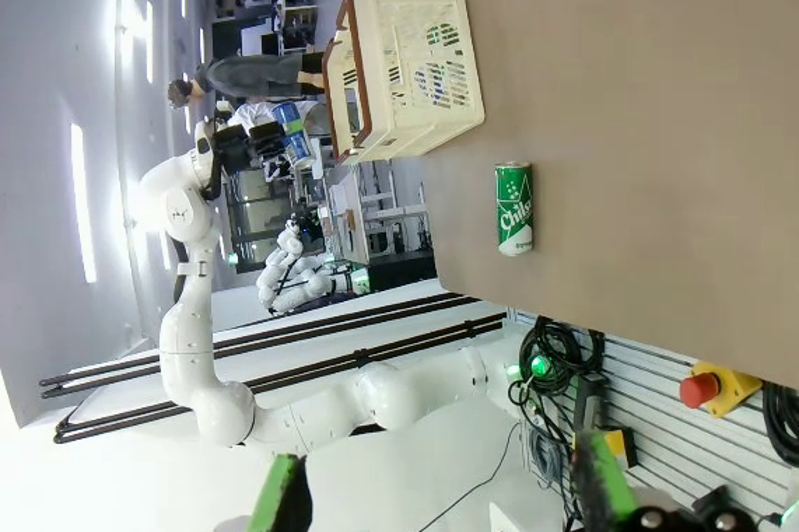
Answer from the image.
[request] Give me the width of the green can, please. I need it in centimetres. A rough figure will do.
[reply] 5 centimeters.
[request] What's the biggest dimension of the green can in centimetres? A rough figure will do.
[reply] 14 centimeters.
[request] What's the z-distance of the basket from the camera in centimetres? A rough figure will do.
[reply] 73 centimeters.
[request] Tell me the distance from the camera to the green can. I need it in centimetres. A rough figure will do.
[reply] 69 centimeters.
